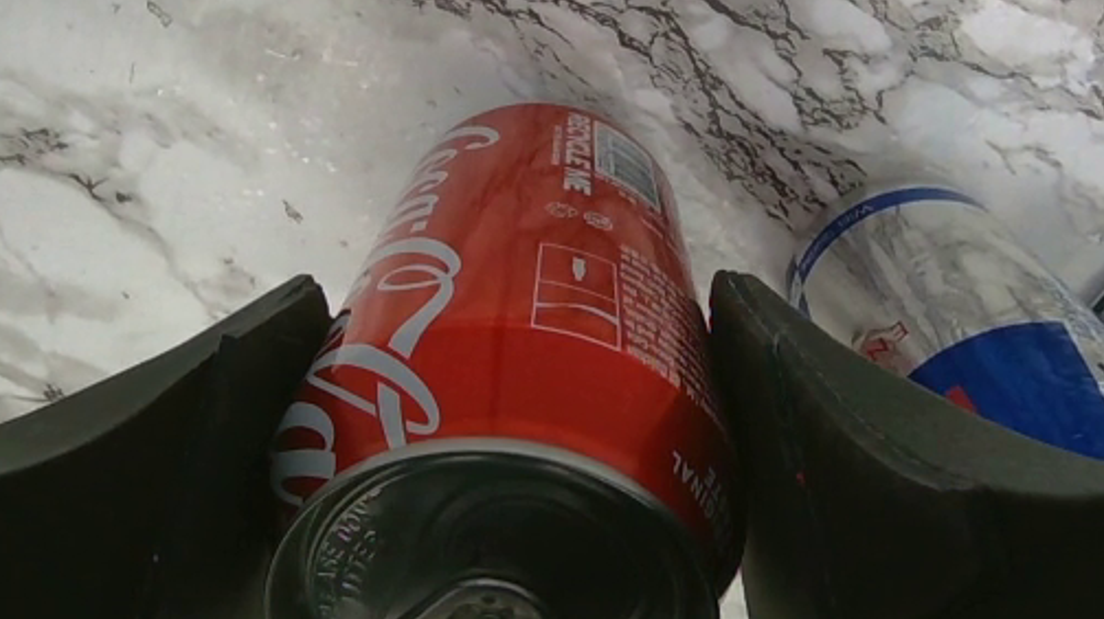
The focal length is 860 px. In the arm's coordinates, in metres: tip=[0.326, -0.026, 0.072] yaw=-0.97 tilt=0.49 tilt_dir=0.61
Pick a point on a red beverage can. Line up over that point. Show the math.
Red beverage can: pixel (503, 470)
Spot straight below the gripper: (517, 293)
Gap right in the image ≈ 0.000 m
Gap up in the image ≈ 0.007 m, after correcting for the viewing angle (in raw pixels, the point is below the landing spot)
Image right, in the arm's axes = (cos(yaw), sin(yaw)) = (cos(-0.97), sin(-0.97)) = (0.565, -0.825)
Image up, in the arm's axes = (-sin(yaw), cos(yaw)) = (0.825, 0.565)
Move = gap right * image right + gap up * image up = 0.000 * (0.565, -0.825) + 0.007 * (0.825, 0.565) = (0.006, 0.004) m
Goal = tip + move = (0.326, -0.026) + (0.006, 0.004) = (0.332, -0.022) m
Distance to move = sqrt(0.006^2 + 0.004^2) = 0.007 m
Lined up before the move (within 0.02 m)? 0.007 < 0.02, so yes
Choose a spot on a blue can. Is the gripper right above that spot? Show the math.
Blue can: pixel (909, 273)
Spot straight below the gripper: (517, 293)
Gap right in the image ≈ 0.076 m
Gap up in the image ≈ -0.006 m, after correcting for the viewing angle (in raw pixels, the point is above the landing spot)
Image right, in the arm's axes = (cos(yaw), sin(yaw)) = (cos(-0.97), sin(-0.97)) = (0.565, -0.825)
Image up, in the arm's axes = (-sin(yaw), cos(yaw)) = (0.825, 0.565)
Move = gap right * image right + gap up * image up = 0.076 * (0.565, -0.825) + (-0.006) * (0.825, 0.565) = (0.038, -0.066) m
Goal = tip + move = (0.326, -0.026) + (0.038, -0.066) = (0.364, -0.092) m
Distance to move = sqrt(0.038^2 + (-0.066)^2) = 0.076 m
Lined up (within 0.02 m)? 0.076 >= 0.02, so no
